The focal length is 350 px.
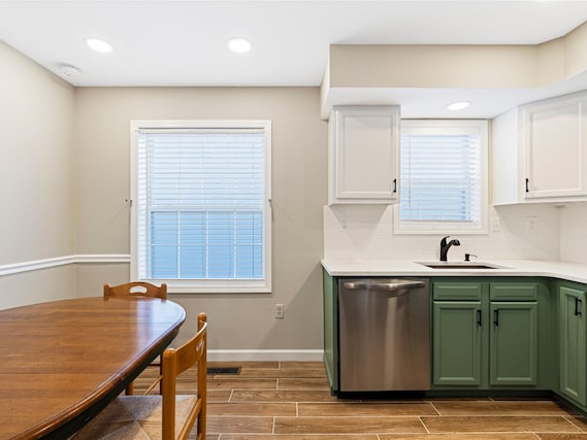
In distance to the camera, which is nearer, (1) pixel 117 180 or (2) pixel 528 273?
(2) pixel 528 273

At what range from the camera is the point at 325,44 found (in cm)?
239

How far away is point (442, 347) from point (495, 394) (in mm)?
515

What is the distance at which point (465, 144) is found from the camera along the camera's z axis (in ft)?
10.4

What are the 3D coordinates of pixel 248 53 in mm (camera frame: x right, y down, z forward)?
(-328, -1203, 2494)

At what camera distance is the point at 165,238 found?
123 inches

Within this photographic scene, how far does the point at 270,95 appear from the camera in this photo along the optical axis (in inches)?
122

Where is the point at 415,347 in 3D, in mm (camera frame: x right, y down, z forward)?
(840, 883, 2418)

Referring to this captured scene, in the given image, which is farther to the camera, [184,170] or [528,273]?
[184,170]

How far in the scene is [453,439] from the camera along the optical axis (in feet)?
6.66

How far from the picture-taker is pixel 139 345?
1.31 meters

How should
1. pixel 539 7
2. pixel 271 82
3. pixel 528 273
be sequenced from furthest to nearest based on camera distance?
pixel 271 82
pixel 528 273
pixel 539 7

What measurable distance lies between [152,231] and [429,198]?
2535 mm

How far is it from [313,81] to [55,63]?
2.03 meters

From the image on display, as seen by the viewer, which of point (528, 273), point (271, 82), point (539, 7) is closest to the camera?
point (539, 7)

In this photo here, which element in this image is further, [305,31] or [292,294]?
[292,294]

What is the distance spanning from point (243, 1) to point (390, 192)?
65.1 inches

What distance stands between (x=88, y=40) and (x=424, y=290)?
286cm

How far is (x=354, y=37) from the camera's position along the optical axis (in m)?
2.31

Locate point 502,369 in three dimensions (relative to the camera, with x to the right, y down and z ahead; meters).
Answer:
(1.45, 1.03, 2.43)

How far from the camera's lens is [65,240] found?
2964 mm

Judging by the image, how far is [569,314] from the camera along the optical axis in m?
2.26

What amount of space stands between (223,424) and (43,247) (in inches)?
76.4
